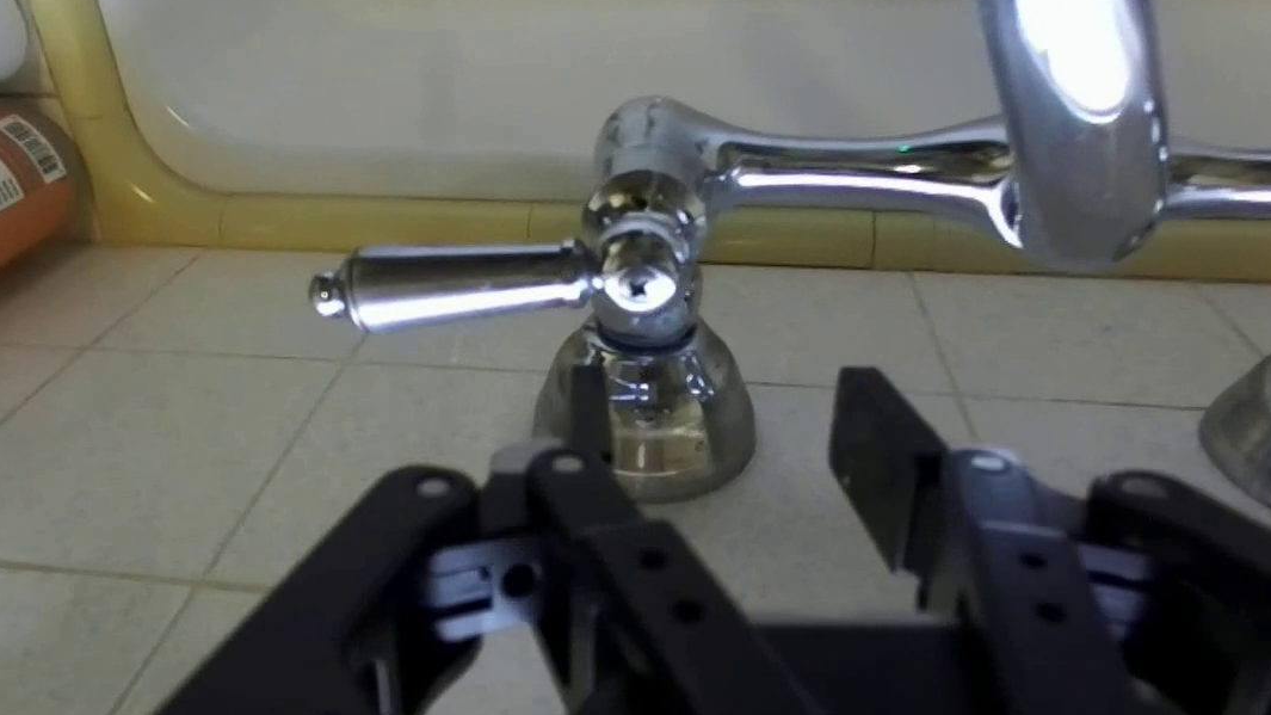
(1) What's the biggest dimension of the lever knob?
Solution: 6.3cm.
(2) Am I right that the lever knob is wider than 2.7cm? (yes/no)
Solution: No.
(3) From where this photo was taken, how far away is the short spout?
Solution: 16.0cm.
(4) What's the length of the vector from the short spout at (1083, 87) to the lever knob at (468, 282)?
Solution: 12.3cm.
